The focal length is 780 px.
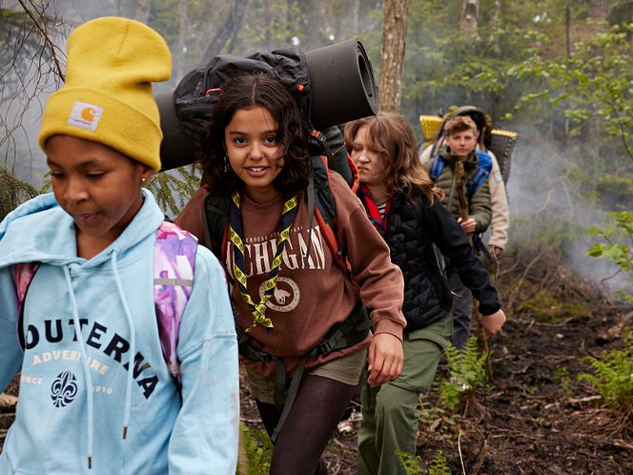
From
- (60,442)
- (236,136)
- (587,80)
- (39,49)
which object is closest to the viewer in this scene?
(60,442)

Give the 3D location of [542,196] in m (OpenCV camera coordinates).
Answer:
(4.05, -0.74, 13.88)

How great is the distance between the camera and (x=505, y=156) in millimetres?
7621

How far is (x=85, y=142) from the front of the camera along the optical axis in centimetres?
203

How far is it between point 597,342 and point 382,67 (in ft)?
13.8

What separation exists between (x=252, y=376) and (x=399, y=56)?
501cm

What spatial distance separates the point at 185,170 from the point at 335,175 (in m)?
1.58

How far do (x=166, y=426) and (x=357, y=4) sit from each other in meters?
19.4

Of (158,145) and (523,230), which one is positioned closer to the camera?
(158,145)

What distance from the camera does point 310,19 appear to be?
18.8m

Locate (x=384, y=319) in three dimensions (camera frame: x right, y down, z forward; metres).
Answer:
(0.29, 0.34, 3.28)

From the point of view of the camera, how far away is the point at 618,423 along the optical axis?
6.27 m

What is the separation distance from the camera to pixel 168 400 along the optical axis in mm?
2151

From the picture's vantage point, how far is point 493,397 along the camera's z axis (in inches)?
284

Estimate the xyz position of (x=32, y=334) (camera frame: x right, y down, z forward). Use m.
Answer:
(-0.75, 0.26, 2.08)

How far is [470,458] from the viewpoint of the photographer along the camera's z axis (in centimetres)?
555

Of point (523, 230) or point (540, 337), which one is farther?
point (523, 230)

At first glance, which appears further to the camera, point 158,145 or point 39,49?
point 39,49

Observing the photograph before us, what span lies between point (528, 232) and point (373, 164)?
9.00 meters

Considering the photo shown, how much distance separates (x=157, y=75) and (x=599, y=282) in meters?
11.5

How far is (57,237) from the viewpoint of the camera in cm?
216

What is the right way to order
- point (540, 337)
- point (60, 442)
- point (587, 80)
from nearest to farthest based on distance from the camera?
point (60, 442), point (587, 80), point (540, 337)

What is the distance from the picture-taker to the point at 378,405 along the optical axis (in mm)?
4271
